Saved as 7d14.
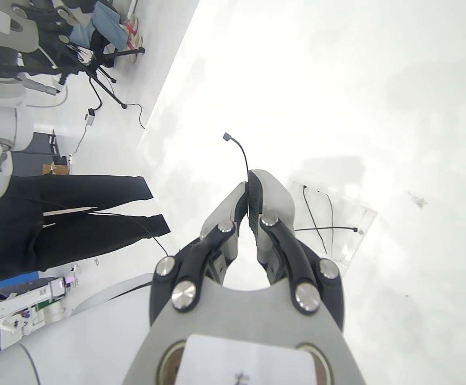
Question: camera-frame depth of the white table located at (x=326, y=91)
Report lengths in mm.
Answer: 212

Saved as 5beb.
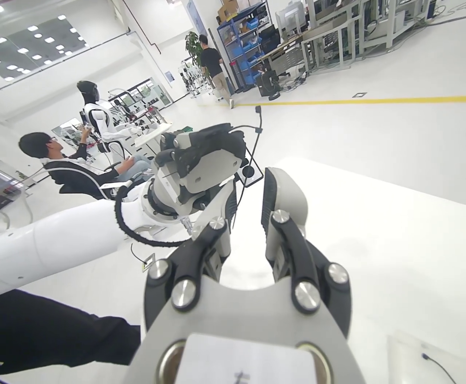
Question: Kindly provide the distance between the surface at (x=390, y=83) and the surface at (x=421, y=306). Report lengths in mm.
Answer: 2600

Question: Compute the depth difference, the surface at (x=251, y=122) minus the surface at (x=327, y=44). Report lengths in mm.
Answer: -537

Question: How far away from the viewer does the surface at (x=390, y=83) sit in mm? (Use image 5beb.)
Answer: 1918

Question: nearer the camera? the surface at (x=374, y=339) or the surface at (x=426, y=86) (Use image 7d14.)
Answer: surface at (x=426, y=86)

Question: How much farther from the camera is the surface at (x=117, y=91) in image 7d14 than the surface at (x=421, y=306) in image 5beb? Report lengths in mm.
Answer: 1855

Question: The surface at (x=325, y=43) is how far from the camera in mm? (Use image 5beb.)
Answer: 3296

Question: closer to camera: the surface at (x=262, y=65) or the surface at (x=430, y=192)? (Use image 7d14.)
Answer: surface at (x=430, y=192)

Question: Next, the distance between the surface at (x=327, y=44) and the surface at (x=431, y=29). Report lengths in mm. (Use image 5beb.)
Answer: 1547

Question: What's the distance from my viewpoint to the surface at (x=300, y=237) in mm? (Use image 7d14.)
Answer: 237

